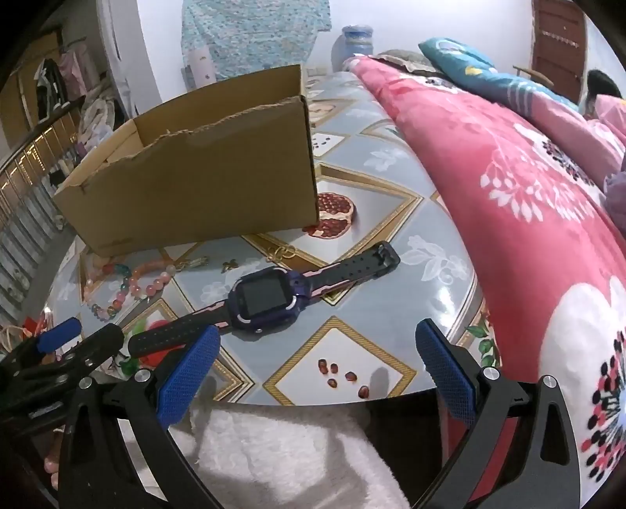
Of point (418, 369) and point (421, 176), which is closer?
point (418, 369)

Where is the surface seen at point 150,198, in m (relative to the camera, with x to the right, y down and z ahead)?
(-0.144, -0.051, 0.163)

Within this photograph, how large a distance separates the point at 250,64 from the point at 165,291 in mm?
2229

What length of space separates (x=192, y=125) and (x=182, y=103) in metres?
0.042

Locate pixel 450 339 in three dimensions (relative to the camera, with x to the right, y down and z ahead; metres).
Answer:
(0.084, 0.052, 0.132)

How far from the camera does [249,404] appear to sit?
0.418 ft

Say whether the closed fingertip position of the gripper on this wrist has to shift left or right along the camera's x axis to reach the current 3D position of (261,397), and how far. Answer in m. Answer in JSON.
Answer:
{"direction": "left", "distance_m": 0.038}

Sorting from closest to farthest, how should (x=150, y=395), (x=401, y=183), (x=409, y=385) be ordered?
(x=150, y=395), (x=409, y=385), (x=401, y=183)

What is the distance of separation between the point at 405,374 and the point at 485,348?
0.059 m

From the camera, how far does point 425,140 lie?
0.279m

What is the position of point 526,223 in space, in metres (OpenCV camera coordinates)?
(0.177, -0.029, 0.149)

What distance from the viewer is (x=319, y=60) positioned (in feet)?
5.161

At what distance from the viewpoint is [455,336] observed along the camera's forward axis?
0.133m

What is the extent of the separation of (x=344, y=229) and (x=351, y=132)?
0.183 meters

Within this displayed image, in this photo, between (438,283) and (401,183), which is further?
(401,183)

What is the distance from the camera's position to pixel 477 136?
234 mm

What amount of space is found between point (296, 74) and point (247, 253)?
0.847 feet

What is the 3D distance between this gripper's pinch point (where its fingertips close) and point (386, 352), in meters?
0.046

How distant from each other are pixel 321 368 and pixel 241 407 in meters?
0.059

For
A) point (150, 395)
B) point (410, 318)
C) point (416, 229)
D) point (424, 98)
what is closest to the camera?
point (150, 395)

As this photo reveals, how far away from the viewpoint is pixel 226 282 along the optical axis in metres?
0.180

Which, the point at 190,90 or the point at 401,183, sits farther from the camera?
the point at 190,90

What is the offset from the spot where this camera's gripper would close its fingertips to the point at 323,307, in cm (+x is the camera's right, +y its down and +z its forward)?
(0.1, -0.3, 3.2)

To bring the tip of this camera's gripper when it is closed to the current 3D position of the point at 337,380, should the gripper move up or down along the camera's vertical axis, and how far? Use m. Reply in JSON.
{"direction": "down", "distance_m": 0.037}

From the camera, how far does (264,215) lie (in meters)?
0.194

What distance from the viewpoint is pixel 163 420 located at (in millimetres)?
49

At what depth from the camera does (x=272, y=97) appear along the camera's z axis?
0.938ft
